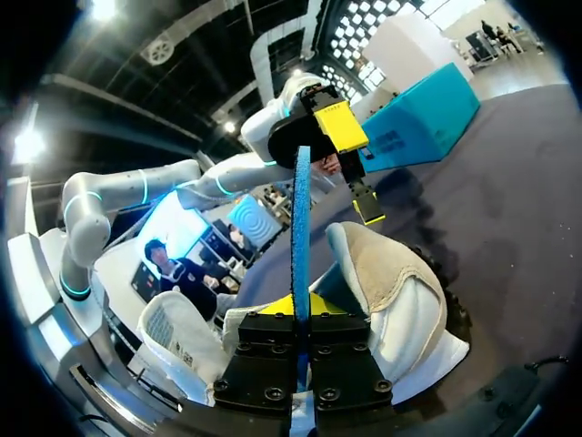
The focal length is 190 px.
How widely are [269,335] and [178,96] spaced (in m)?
5.538

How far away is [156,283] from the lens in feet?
6.647

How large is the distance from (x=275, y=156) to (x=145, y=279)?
9.737ft

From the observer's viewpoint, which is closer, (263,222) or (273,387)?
(273,387)

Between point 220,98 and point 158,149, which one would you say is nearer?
point 158,149

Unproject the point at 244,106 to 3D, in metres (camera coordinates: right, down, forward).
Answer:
(-2.074, -4.098, 5.535)

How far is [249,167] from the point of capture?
0.413m

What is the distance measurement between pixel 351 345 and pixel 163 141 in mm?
6180

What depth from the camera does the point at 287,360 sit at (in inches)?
2.43

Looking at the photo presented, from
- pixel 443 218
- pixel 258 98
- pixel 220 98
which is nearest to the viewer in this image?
pixel 443 218

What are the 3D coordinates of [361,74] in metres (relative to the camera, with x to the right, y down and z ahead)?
(2.050, -5.313, 5.046)

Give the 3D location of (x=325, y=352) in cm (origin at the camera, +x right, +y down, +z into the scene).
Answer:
(0.8, 5.1, 6.3)

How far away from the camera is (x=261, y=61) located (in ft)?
12.978

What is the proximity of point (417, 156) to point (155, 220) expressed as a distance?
7.965 feet

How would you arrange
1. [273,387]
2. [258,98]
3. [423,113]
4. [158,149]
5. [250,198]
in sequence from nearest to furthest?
[273,387]
[423,113]
[250,198]
[158,149]
[258,98]

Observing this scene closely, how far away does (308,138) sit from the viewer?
0.717ft

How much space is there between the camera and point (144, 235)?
1.758m

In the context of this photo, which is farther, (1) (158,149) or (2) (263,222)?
(1) (158,149)

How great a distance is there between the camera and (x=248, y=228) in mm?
3275

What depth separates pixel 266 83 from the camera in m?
4.966

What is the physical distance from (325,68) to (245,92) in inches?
123.12

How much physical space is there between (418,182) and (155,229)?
243.3cm

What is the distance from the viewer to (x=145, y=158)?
379.1 cm
